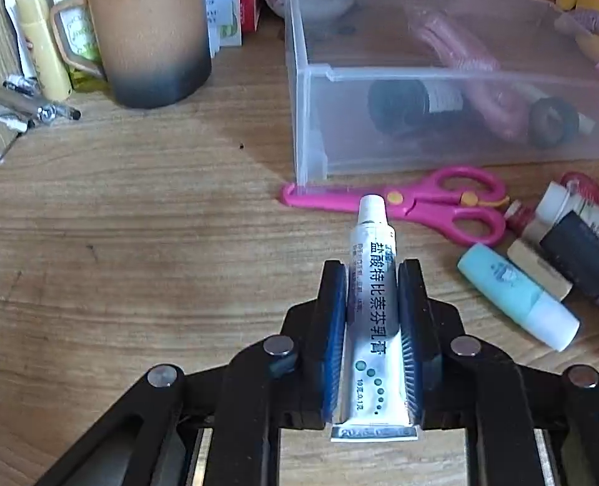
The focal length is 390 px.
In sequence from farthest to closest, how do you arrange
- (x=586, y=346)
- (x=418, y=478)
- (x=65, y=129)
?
(x=65, y=129) > (x=586, y=346) > (x=418, y=478)

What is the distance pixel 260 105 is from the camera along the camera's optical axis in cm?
26.6

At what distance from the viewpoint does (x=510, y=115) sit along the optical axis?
7.51 inches

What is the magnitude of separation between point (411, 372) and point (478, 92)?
0.523 ft

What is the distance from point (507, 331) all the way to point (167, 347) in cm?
16.2

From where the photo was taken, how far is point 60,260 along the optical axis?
0.633 ft

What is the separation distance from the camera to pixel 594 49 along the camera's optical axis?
0.718ft

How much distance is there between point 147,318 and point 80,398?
0.183 feet

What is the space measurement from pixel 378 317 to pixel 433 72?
0.126m

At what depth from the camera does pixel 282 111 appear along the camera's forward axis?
263 millimetres

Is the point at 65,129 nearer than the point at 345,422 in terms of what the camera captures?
No

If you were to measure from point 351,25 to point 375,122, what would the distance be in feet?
0.539

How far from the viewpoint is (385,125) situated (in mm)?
191

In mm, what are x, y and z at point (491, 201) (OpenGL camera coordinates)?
(112, 22, -205)

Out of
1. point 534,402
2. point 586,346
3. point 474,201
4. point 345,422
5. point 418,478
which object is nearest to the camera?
point 534,402

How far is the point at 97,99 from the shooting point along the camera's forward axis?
0.276 metres

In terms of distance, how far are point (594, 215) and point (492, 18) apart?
225 mm

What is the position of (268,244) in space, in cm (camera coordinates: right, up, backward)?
(-1.6, -0.1, -20.0)

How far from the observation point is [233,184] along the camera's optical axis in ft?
0.735

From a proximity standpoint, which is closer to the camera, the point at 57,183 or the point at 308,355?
the point at 308,355

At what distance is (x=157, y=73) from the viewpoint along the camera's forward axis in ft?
0.781

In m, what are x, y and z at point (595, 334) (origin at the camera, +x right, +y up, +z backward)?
(0.154, -0.058, -0.158)

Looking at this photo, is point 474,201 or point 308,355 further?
point 474,201
